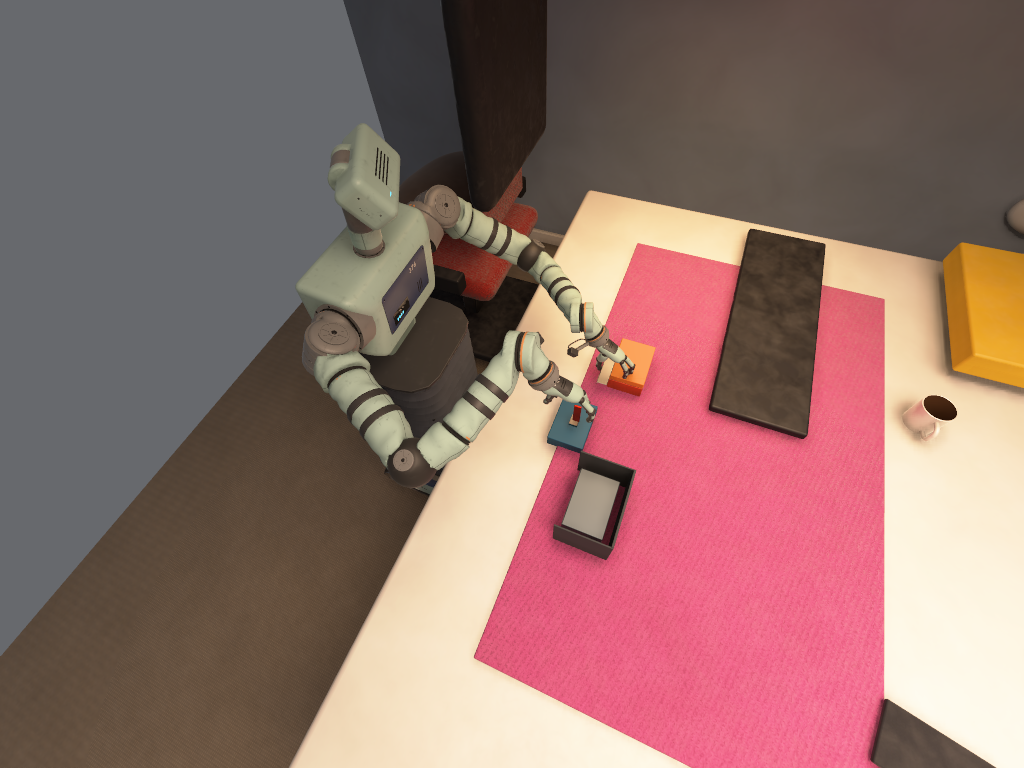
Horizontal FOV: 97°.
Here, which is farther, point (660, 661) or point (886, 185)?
point (886, 185)

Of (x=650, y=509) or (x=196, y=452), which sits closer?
(x=650, y=509)

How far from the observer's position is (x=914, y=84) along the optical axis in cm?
154.7

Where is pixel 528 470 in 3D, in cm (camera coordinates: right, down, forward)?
(4.4, 23.2, 121.3)

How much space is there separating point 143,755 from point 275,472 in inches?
40.33

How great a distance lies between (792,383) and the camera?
1.265 meters

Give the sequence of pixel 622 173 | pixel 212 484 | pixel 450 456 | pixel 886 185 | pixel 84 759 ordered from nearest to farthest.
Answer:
1. pixel 450 456
2. pixel 84 759
3. pixel 886 185
4. pixel 212 484
5. pixel 622 173

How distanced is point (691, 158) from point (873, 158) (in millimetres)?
675

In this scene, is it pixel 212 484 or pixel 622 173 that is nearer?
pixel 212 484

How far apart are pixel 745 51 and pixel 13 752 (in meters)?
3.592

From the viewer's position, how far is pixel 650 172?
85.13 inches

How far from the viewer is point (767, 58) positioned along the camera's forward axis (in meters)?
1.646

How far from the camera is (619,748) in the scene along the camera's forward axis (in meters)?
0.897

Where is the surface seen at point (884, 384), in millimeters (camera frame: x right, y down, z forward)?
(1057, 1, 1282)

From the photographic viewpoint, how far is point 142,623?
1759mm

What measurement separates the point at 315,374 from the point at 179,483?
1.708 metres

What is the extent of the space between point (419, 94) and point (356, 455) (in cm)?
184.0

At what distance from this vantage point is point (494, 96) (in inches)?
49.39

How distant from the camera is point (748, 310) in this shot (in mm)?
1410

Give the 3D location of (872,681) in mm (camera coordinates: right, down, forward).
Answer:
(738, 609, 925)

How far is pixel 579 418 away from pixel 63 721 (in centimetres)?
212.8

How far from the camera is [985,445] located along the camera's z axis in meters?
1.180

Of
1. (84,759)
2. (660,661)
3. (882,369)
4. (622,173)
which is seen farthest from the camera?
(622,173)
